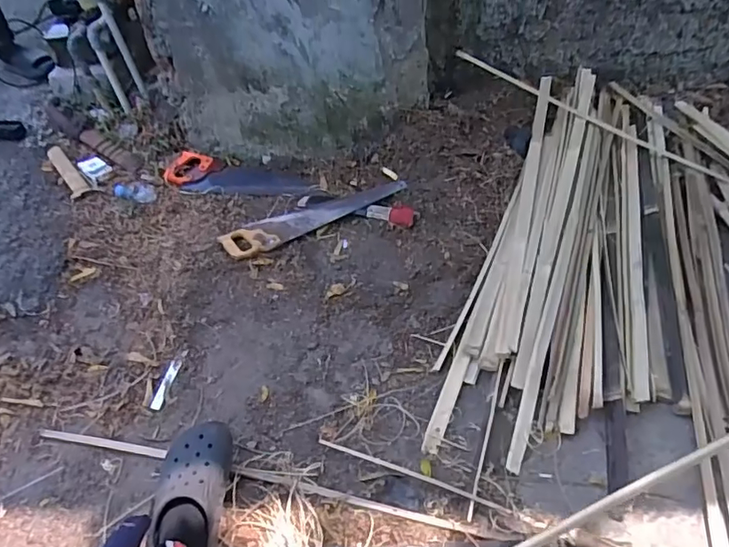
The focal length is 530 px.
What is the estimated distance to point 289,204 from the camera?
1.498 metres

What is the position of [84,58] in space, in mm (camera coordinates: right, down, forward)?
(-845, -651, 1627)

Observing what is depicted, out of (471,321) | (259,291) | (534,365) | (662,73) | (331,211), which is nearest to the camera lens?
(534,365)

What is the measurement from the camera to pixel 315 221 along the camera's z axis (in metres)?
1.452

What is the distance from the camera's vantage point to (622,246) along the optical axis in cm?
124.8

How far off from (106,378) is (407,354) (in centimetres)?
65.6

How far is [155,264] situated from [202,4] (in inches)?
26.72

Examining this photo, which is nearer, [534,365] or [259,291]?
[534,365]

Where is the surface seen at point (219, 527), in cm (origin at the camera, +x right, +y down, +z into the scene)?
(-24.4, 43.0, 90.3)

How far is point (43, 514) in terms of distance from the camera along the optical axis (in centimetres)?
97.9

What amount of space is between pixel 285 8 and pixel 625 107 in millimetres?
1046

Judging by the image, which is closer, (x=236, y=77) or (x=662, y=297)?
(x=662, y=297)

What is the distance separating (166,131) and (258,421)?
1.051 meters

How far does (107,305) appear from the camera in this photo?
4.323 ft

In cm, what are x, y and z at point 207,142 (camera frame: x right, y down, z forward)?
(-49.3, -41.1, 168.1)

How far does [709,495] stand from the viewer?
88.3 centimetres

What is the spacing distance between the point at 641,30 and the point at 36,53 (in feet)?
7.119

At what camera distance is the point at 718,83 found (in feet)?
5.665

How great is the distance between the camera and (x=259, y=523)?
2.997 ft

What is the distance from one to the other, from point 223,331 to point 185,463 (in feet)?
1.245

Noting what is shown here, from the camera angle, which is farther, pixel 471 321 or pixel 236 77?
pixel 236 77

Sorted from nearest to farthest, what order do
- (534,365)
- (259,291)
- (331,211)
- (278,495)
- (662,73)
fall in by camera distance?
(278,495)
(534,365)
(259,291)
(331,211)
(662,73)

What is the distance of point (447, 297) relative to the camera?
1.284 meters
